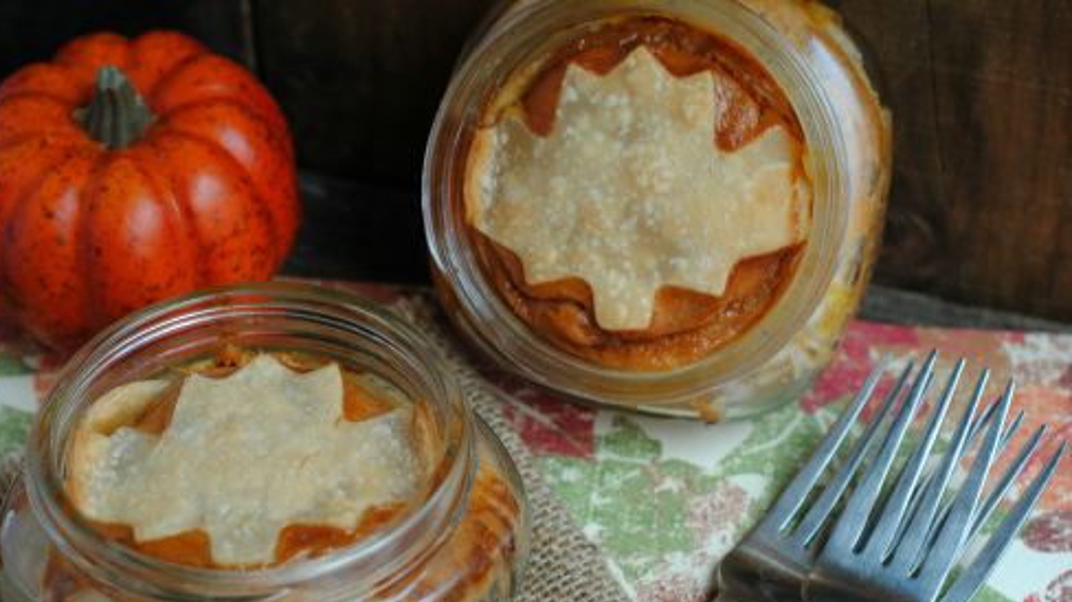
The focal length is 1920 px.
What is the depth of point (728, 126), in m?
0.396
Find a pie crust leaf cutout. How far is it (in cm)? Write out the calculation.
Pixel: (247, 462)
Endpoints: (75, 480), (414, 444)
Size in the image = √((414 − 75)² + (480 − 444)²) = 341 px
Actual size ≈ 6.4 cm
Depth = focal length × actual size ÷ size in the image = 1920 × 6.4 ÷ 341 = 36.0 cm
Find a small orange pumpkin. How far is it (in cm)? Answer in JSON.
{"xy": [121, 185], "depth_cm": 42.3}
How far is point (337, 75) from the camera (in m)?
0.488
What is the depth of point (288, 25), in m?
0.482
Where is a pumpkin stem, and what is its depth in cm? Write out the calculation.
Pixel: (115, 110)
Endpoints: (108, 64), (119, 148)
Size in the image = √((119 − 108)² + (148 − 64)²) = 85 px
Actual size ≈ 1.9 cm
Depth = focal length × actual size ÷ size in the image = 1920 × 1.9 ÷ 85 = 42.9 cm
